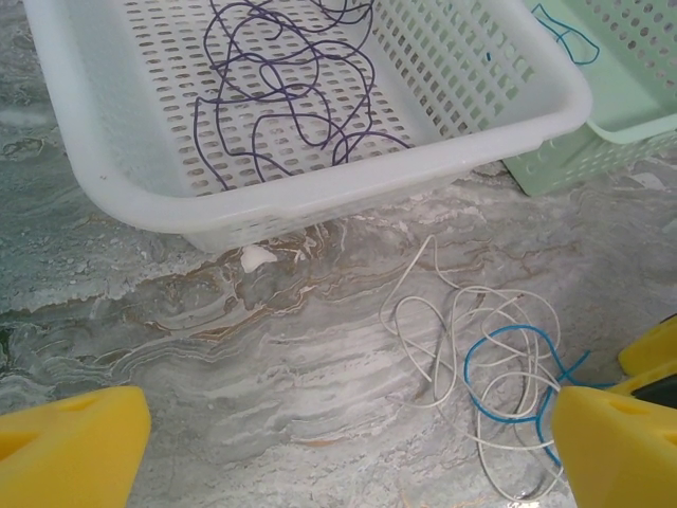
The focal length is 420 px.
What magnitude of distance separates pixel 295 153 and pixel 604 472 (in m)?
0.255

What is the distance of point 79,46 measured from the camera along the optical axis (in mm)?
183

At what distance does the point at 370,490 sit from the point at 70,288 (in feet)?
0.633

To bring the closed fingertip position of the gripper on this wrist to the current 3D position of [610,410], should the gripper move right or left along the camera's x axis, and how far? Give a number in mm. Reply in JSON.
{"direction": "right", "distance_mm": 49}

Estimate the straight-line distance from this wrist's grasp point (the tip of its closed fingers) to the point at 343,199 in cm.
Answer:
9.1

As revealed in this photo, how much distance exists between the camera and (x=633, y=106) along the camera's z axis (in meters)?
0.420

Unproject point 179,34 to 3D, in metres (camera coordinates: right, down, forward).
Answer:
(-0.128, -0.171, 0.320)

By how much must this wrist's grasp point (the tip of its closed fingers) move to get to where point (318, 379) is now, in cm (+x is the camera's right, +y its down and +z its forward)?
(-1.5, 3.5, 13.9)

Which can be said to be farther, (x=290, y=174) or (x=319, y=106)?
(x=319, y=106)

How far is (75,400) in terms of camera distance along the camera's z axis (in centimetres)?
8.3

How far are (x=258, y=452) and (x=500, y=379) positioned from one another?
0.492 ft

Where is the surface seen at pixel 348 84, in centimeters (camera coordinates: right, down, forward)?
(0.4, -13.8, 33.5)

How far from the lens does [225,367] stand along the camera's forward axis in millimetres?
223

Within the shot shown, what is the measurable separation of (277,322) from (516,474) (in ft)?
0.525

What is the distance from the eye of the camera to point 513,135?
0.657 ft

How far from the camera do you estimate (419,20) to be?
312mm

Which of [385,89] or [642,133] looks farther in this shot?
[385,89]

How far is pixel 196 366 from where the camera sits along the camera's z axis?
220 millimetres

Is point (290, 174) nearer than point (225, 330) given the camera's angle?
No

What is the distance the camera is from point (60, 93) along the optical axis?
15.4 cm

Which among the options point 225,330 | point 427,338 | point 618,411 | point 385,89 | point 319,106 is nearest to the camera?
point 618,411

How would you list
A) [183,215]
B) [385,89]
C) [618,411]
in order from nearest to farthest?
1. [618,411]
2. [183,215]
3. [385,89]

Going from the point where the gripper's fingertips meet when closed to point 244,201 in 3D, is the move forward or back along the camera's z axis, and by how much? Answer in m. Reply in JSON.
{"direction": "forward", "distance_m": 0.058}

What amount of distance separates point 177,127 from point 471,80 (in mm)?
205

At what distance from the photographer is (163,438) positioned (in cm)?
20.2

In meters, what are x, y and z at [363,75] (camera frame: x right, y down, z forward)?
(0.016, -0.148, 0.342)

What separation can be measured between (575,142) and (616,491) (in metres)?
0.253
